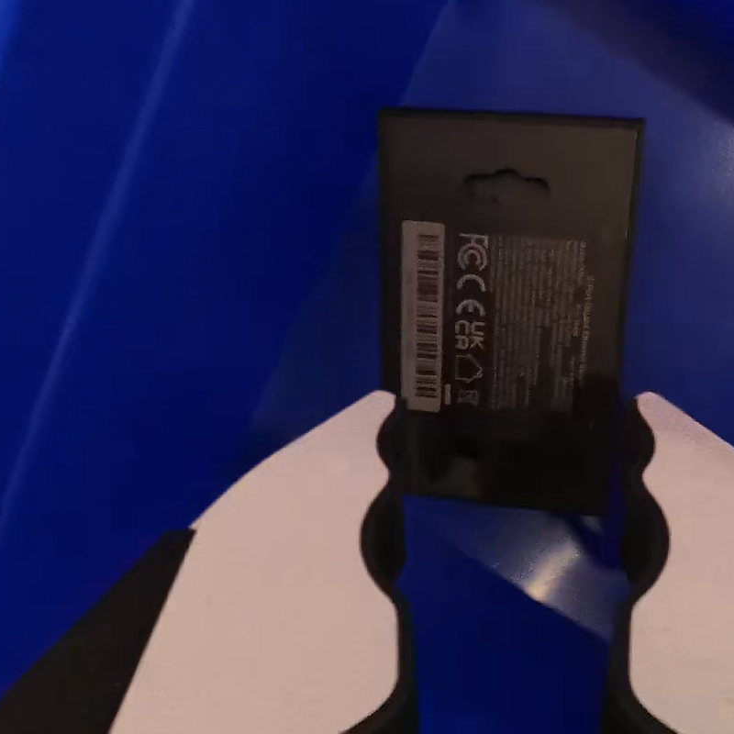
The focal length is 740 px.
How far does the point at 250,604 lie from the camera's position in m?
0.084

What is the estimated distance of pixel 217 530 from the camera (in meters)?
0.097

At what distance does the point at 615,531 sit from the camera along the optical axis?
0.180 metres

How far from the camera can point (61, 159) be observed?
0.350 ft

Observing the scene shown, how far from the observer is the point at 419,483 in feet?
0.554

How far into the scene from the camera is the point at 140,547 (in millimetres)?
195

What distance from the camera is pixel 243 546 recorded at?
0.307 ft

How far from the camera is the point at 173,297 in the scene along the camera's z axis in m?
0.145

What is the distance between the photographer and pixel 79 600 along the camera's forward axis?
0.596ft
